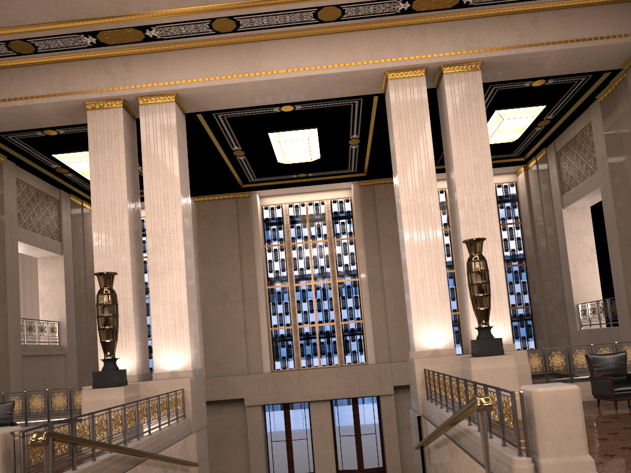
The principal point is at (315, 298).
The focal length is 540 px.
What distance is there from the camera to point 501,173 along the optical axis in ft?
56.8

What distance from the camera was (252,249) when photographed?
1690 centimetres

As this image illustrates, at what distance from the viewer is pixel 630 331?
38.3 ft

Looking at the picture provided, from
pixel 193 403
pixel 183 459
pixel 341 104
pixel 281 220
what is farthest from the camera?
pixel 281 220

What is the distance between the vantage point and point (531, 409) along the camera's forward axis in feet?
14.8

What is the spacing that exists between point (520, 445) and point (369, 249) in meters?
12.5

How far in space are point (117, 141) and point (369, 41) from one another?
5109 millimetres

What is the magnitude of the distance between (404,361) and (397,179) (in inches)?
298

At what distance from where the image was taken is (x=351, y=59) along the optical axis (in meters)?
10.1

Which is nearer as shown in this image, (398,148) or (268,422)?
(398,148)

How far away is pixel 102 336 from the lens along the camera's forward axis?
8601 millimetres

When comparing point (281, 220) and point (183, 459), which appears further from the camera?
point (281, 220)

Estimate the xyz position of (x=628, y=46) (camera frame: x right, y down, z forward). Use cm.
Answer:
(579, -466, 1003)

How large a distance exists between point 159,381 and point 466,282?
18.9ft

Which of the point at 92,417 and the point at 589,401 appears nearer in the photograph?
the point at 92,417

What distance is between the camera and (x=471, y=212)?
9.90 metres

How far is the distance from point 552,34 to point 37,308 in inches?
643

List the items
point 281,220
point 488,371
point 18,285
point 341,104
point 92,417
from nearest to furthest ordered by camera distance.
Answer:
point 92,417 → point 488,371 → point 341,104 → point 18,285 → point 281,220

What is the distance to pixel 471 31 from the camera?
32.9 ft

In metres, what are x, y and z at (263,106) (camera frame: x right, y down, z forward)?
(-1.08, -3.97, 11.23)

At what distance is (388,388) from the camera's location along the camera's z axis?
15.9m

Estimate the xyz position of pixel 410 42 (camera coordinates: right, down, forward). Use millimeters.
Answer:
(1753, -4758, 10061)

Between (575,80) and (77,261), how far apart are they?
13719mm
